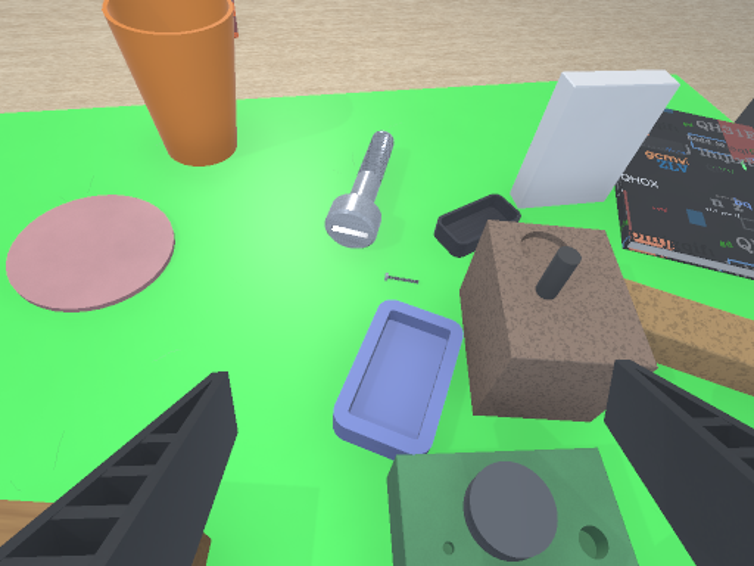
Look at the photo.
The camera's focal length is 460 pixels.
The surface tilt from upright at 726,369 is 0 degrees.
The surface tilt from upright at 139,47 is 7 degrees.
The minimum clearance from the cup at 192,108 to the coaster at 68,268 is 51 millimeters.
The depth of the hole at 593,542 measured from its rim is 11 millimeters.
